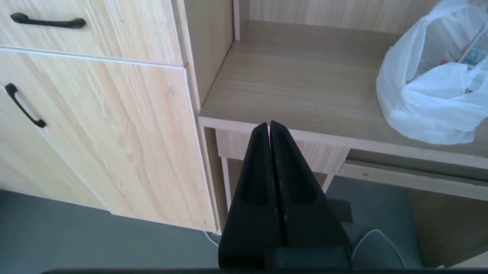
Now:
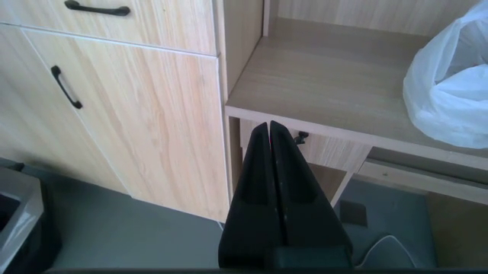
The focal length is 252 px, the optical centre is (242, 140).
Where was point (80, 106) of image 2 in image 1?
[43, 124]
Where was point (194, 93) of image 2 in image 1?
[165, 106]
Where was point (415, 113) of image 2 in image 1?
[389, 112]
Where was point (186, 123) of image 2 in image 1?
[159, 136]
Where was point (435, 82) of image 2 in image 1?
[406, 82]
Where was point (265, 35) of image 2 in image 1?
[237, 39]
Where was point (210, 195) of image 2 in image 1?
[192, 206]
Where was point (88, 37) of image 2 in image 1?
[43, 52]
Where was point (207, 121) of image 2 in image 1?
[181, 133]
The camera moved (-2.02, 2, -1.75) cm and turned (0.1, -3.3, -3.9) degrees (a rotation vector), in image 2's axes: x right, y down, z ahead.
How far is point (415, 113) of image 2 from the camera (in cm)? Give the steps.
Match in image 1: (389, 112)
Lens distortion: small
With the camera's turn undone = (389, 112) rotated by (-0.1, 3.3, 3.9) degrees = (411, 122)
Disparity in y = 122 - 113 = 9 px, too small to triangulate
Depth ≈ 47.1 cm
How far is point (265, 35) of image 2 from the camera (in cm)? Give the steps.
Match in image 1: (237, 39)
Lens distortion: small
With the camera's turn undone = (237, 39) rotated by (-0.1, 3.3, 3.9) degrees = (258, 40)
Disparity in x = 258 - 265 = -7 px, too small to triangulate
Depth ≈ 69.1 cm
